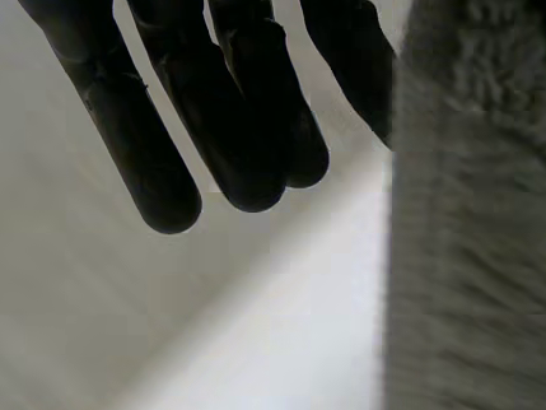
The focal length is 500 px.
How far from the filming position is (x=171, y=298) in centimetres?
62.4

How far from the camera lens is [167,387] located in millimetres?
517

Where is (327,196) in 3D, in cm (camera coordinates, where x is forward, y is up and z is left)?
(62.6, 1.0, -6.9)

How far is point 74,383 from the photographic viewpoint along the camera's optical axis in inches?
23.66

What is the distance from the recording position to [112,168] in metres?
0.589

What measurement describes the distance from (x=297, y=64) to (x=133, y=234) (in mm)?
294

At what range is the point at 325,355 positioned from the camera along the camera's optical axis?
36.6 centimetres

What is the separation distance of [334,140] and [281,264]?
0.659ft

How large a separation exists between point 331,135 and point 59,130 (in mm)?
328

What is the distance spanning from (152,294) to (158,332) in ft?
0.161

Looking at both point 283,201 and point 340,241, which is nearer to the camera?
point 340,241

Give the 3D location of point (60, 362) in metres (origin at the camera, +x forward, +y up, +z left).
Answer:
(0.594, -0.183, 0.246)

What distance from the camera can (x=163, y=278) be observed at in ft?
2.032

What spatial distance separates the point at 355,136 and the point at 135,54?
29.4 centimetres

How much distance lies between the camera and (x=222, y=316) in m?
0.562

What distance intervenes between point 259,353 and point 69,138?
324mm

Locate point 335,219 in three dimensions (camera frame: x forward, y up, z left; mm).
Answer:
(557, -17, -70)

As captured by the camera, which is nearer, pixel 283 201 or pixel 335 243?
pixel 335 243

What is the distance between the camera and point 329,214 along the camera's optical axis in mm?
579

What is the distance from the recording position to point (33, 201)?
56.8cm
